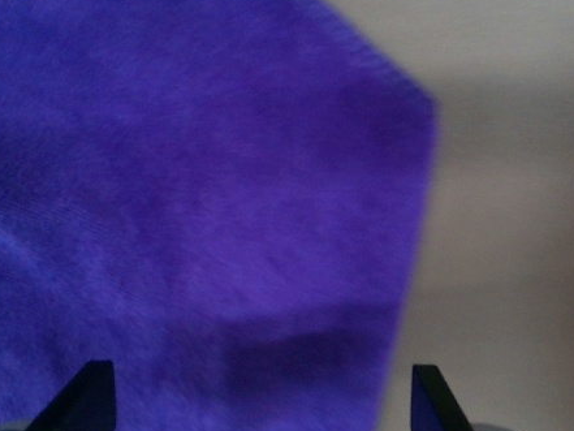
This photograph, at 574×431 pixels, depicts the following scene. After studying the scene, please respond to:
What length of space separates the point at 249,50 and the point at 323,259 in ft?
0.248

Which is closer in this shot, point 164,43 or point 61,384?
point 164,43

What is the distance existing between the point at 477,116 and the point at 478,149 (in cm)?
1.1

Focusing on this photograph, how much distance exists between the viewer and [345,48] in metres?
0.158

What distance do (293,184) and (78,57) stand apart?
0.080 metres

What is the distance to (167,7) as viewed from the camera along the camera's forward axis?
0.155 metres

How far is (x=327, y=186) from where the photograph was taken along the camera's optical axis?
17.2cm

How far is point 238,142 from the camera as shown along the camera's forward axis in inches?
6.60

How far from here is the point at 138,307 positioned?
0.184 metres

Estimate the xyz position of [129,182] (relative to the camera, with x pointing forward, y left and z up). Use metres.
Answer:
(0.171, 0.053, 0.011)

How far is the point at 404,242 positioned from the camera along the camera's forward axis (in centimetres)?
17.9

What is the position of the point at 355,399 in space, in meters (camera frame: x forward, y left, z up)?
(0.198, -0.027, -0.071)

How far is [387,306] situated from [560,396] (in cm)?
8.4

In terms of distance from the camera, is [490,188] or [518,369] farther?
[518,369]

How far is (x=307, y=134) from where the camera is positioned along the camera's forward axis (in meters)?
0.166

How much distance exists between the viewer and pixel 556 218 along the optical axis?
0.177 m

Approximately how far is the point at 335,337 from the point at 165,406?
0.069m

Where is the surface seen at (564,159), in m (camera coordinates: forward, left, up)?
(0.170, -0.096, 0.019)

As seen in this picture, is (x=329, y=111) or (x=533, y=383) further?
(x=533, y=383)

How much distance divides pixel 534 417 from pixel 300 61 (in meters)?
0.169

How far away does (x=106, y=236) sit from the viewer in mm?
176
